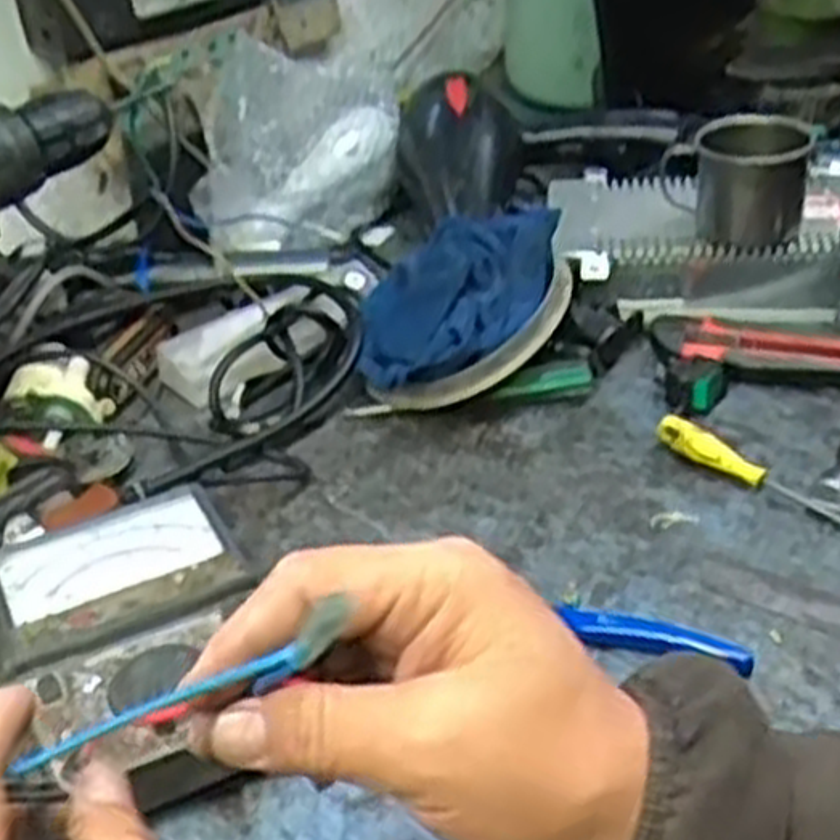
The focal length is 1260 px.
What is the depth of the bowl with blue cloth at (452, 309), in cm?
75.6
